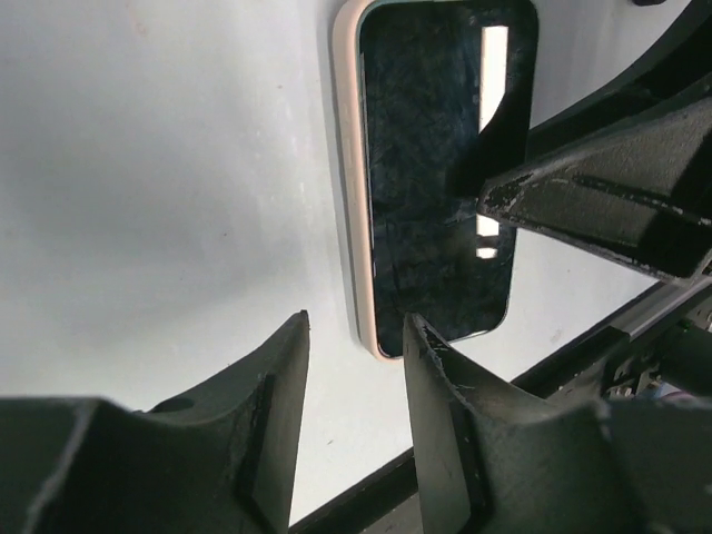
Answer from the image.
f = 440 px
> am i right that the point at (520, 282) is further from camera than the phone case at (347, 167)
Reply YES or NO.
YES.
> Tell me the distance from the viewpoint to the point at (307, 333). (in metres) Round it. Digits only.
0.14
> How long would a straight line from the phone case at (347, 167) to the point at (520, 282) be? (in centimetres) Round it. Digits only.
15
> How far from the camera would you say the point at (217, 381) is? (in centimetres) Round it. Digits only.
9
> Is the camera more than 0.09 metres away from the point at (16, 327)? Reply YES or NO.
YES.
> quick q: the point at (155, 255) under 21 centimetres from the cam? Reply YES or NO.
YES.
